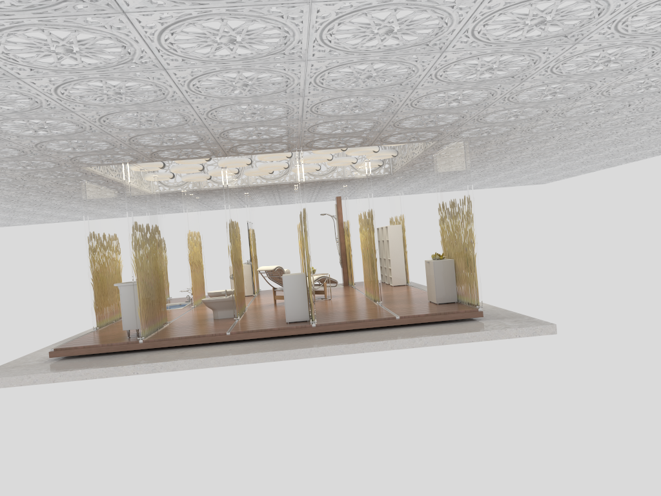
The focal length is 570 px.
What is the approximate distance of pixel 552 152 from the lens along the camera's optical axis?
507 inches

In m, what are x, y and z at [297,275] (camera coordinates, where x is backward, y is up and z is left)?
(-8.76, -0.42, 0.50)

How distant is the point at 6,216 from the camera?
1710 centimetres

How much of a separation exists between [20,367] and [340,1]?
22.0ft

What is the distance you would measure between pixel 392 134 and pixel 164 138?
3448mm

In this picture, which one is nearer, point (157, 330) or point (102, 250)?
point (157, 330)

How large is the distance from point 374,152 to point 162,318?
551 cm

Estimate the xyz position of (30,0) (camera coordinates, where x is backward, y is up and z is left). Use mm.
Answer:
(-3522, 1519, 1849)

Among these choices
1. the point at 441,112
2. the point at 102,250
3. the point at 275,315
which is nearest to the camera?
the point at 441,112

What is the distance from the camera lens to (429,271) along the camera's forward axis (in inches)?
387

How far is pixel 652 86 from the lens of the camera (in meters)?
7.21

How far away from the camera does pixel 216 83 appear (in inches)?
218

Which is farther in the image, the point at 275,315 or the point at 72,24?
the point at 275,315

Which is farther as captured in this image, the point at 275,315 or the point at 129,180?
the point at 275,315

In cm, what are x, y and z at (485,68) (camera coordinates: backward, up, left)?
(-579, 181, -157)

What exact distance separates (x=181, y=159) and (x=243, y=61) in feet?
16.6

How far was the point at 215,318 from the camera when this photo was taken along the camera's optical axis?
10.2 m

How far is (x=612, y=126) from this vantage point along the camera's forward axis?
10.1 m

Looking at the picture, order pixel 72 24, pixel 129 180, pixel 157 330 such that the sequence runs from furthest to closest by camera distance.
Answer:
1. pixel 157 330
2. pixel 129 180
3. pixel 72 24

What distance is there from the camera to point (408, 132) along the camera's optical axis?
354 inches

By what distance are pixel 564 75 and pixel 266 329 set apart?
5.10 meters

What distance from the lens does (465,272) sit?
29.5 feet

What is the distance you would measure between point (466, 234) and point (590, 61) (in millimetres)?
3427
